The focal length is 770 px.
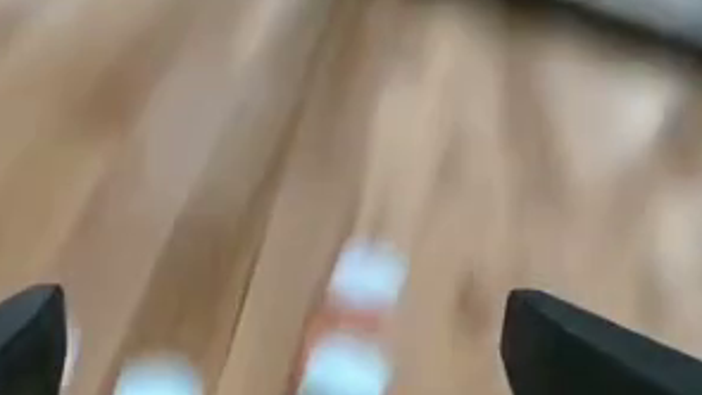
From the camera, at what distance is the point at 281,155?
1.441ft

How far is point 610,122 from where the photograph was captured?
612mm

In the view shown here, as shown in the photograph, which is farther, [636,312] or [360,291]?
[636,312]

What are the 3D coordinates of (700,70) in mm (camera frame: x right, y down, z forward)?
(311, -116, 751)

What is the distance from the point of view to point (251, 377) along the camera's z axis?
1.032 ft

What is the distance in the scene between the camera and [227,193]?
39.6cm

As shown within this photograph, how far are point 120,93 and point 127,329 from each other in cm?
17.2

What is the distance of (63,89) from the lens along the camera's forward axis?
0.415m

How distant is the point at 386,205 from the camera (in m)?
0.438

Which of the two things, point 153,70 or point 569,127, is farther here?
point 569,127

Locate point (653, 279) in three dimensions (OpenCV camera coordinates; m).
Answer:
(0.170, 0.047, 0.472)

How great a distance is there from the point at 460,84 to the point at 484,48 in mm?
77

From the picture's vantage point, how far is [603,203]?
52.0 cm

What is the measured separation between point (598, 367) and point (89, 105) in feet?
1.217

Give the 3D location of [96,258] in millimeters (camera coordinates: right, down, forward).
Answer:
(-114, 27, 331)

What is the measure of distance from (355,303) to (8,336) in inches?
11.50

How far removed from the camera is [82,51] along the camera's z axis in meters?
0.450

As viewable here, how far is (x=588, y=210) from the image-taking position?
1.660ft

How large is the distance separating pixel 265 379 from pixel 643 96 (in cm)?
47.3

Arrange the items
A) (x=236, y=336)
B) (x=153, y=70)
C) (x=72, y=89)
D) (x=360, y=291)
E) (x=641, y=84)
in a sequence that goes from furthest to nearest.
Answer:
(x=641, y=84) → (x=153, y=70) → (x=72, y=89) → (x=360, y=291) → (x=236, y=336)

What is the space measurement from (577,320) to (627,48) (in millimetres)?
692

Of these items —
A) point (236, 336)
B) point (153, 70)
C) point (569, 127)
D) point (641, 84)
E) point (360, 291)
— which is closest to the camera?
point (236, 336)

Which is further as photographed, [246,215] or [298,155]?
[298,155]
